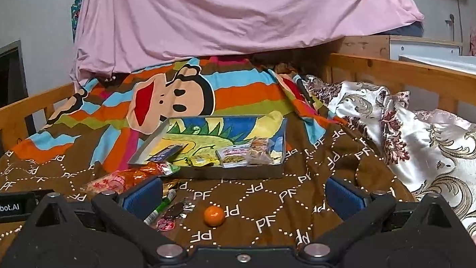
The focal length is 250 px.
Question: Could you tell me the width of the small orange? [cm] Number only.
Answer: 3.6

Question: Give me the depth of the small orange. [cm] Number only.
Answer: 35.6

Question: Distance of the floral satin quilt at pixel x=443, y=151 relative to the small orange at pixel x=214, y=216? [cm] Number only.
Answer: 36.6

